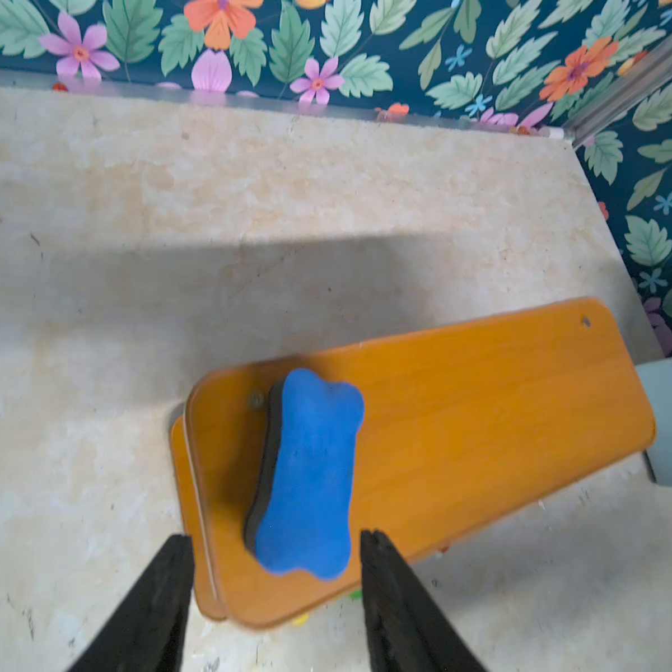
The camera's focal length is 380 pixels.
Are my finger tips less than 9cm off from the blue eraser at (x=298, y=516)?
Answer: yes
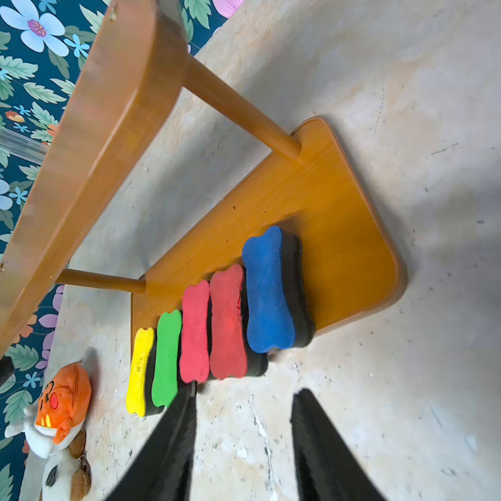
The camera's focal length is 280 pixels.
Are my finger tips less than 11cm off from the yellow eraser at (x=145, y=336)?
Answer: no
